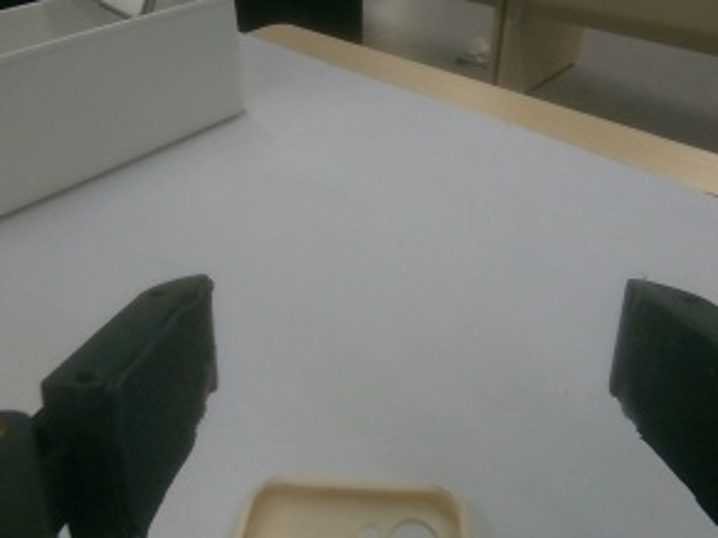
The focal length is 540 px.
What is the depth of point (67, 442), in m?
0.07
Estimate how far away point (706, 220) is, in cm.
31.9
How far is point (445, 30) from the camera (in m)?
2.53
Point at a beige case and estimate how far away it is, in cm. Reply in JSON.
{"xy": [331, 521], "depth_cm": 19.5}
